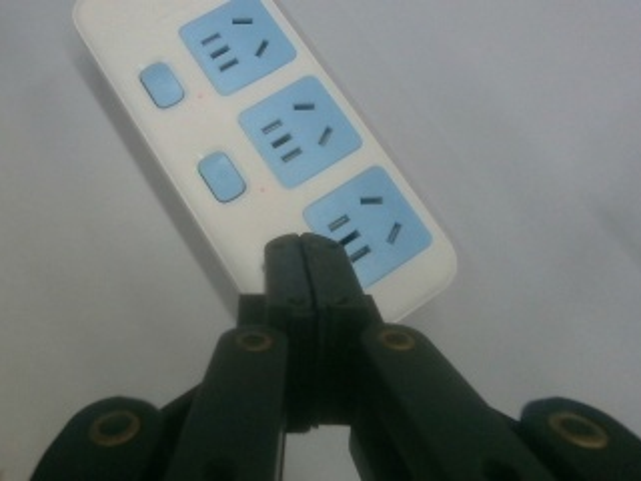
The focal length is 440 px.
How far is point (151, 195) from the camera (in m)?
0.181
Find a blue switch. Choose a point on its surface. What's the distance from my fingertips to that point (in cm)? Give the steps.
Where the fingertips would meet: pixel (296, 265), depth ≈ 11.2 cm
Blue switch: pixel (161, 83), depth ≈ 16.0 cm
Ahead = object depth − fingertip depth = 16.0 − 11.2 = 4.8 cm
Right of the fingertips ≈ -4.6 cm
Down from the fingertips ≈ -6.4 cm
Straight-line distance = √(ahead² + right² + down²) = √(4.8² + (-4.6)² + (-6.4)²) = 9.2 cm
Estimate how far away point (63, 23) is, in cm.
19.6
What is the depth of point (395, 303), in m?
0.146
